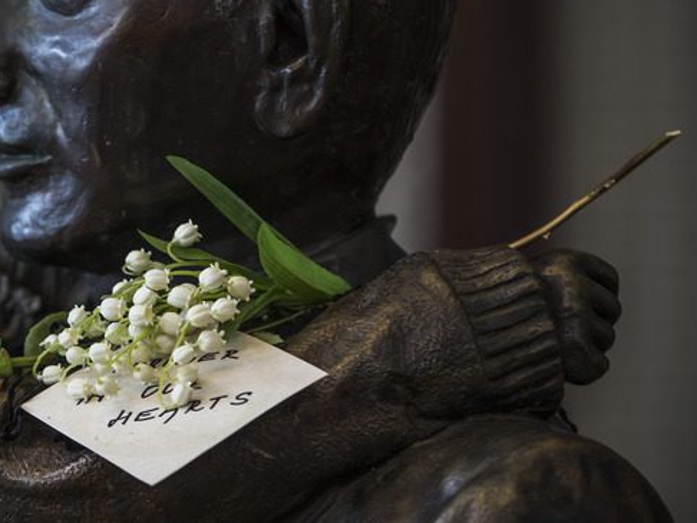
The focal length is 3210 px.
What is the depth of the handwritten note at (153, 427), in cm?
109.4
